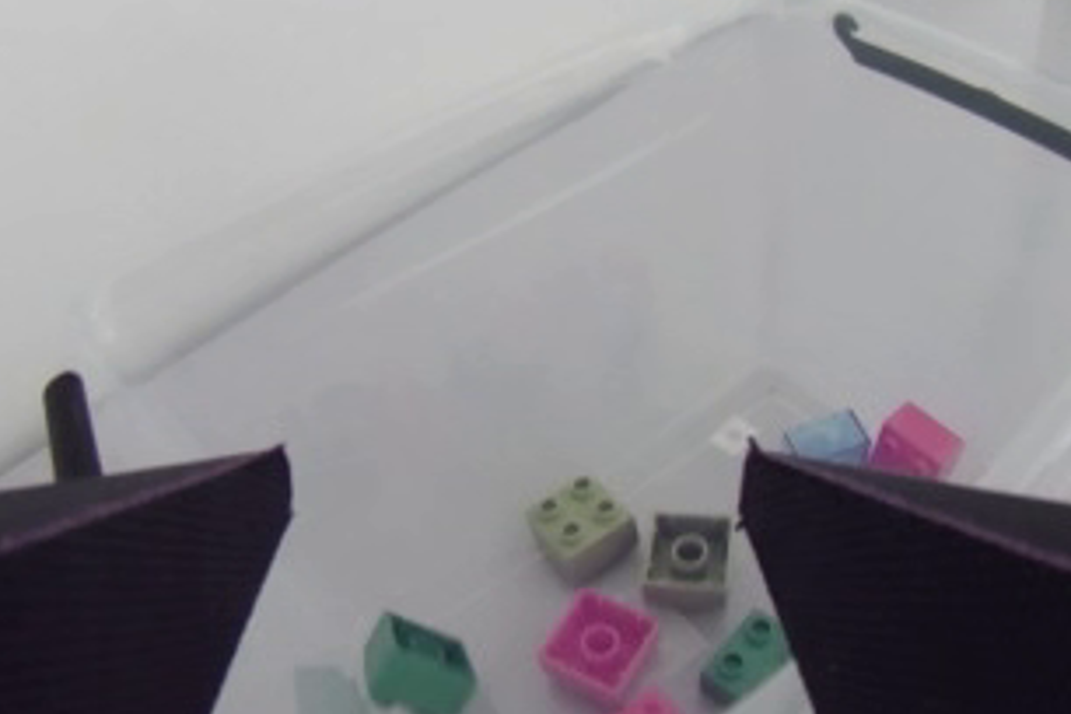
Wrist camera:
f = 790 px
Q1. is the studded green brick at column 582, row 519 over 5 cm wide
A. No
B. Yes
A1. A.

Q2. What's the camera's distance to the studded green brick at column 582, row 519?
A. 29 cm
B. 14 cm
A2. A.

